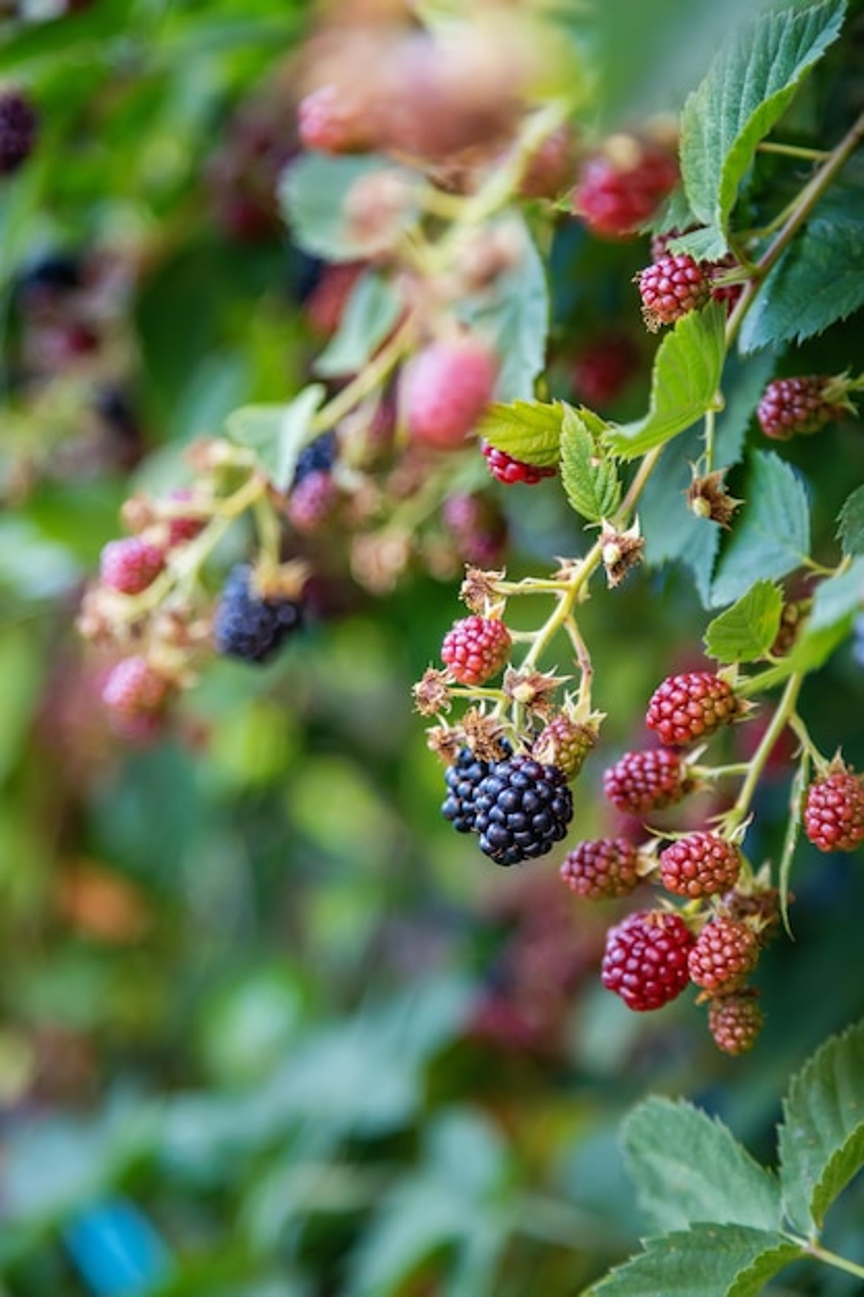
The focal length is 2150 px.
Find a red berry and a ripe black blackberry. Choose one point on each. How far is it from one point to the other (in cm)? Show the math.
Red berry: pixel (647, 958), depth ≈ 41.1 cm
Ripe black blackberry: pixel (523, 809), depth ≈ 39.8 cm
Gap in the image plane ≈ 3.8 cm
Depth gap = 41.1 − 39.8 = 1.3 cm
Distance = √(gap in the image plane² + depth gap²) = √(3.8² + 1.3²) = 4.0 cm
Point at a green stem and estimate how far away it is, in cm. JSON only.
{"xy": [763, 753], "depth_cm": 40.1}
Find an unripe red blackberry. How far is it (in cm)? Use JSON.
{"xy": [448, 390], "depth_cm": 41.2}
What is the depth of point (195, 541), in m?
0.509
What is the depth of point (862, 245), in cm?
41.8
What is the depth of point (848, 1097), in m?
0.438
